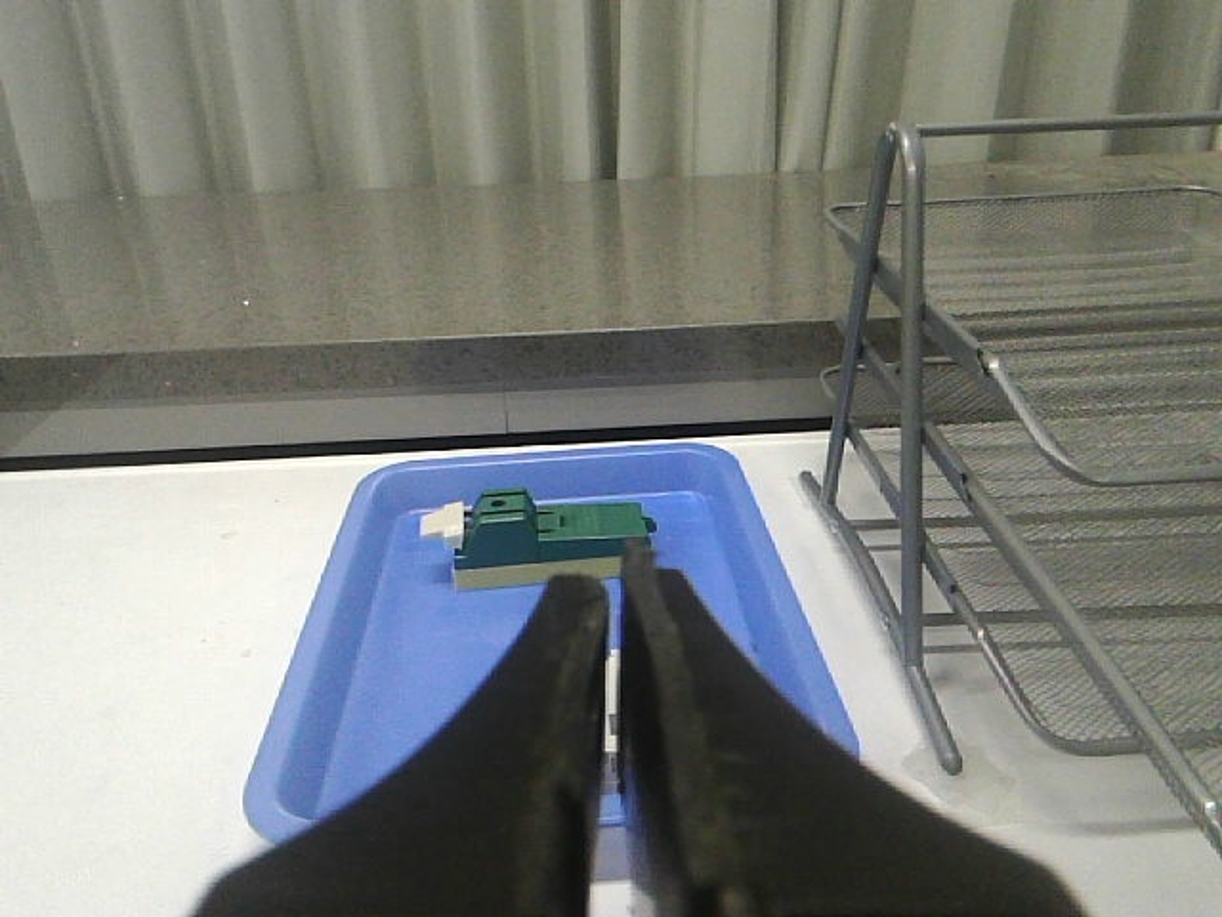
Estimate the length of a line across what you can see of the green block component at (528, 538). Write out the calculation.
Real size ≈ 9.6 cm
Opposite edges: (463, 538), (625, 538)
Size in the image = 625 − 463 = 162 px
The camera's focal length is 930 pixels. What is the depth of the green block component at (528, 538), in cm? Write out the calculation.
Distance = focal length × real size / size in the image = 930 × 9.6 / 162 = 55.1 cm
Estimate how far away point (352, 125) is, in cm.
116.0
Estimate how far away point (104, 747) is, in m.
0.463
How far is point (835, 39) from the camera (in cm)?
114.9
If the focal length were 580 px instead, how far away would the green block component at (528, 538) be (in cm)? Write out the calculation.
Distance = focal length × real size / size in the image = 580 × 9.6 / 162 = 34.4 cm
